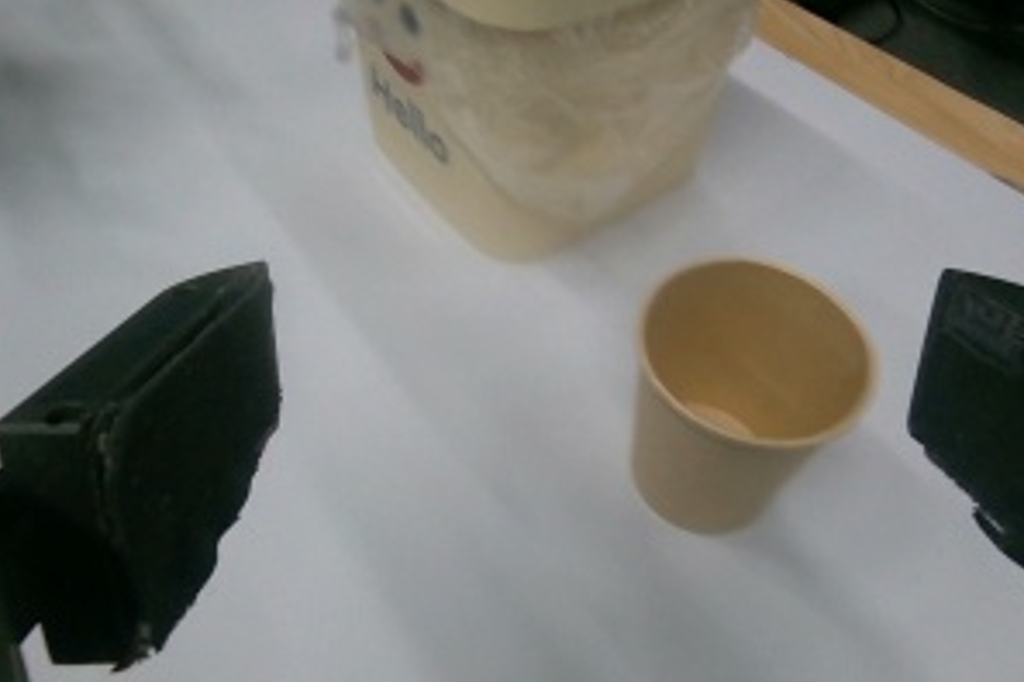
Width across the cup located at column 756, row 384, please. Give it in m. Round it. Digits only.
0.09
